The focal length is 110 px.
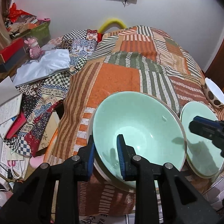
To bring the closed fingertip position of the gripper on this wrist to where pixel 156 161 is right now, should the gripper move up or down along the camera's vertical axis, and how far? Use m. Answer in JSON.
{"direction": "down", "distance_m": 0.040}

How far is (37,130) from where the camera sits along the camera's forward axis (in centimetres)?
29.8

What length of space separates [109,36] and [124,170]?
0.901m

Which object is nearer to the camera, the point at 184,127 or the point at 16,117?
the point at 184,127

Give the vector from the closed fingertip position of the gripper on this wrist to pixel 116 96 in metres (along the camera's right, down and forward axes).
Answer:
(0.014, -0.056, 0.021)

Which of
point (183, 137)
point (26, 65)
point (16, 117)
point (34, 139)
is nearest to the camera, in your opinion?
point (183, 137)

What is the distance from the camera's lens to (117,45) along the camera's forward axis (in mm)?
431

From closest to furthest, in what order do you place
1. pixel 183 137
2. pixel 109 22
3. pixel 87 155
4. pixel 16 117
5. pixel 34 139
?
1. pixel 87 155
2. pixel 183 137
3. pixel 34 139
4. pixel 16 117
5. pixel 109 22

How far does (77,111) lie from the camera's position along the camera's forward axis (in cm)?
20.7

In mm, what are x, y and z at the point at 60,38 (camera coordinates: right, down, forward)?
(-478, -699, 741)

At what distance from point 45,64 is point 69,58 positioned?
161 mm

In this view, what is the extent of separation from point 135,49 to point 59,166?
1.545ft

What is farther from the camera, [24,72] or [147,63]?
[24,72]

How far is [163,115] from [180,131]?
0.042m

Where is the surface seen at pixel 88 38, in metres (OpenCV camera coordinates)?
(-0.207, -0.656, 0.766)

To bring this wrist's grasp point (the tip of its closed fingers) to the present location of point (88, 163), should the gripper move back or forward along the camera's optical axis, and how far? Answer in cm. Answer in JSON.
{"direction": "back", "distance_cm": 5.7}

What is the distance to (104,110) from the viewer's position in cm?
13.7

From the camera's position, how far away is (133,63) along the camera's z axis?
0.327 metres

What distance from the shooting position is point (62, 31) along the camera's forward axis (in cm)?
114.7

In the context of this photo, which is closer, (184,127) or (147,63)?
(184,127)

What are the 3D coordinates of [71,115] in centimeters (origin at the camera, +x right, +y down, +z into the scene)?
(-8.7, 0.7, 21.7)

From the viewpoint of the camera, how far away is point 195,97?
0.263m

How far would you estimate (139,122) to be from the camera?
6.76 inches

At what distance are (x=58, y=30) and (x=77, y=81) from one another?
1599 mm

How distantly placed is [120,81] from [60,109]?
233 millimetres

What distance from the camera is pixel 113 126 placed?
0.151 m

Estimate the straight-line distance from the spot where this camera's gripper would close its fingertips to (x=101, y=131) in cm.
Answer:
1.2
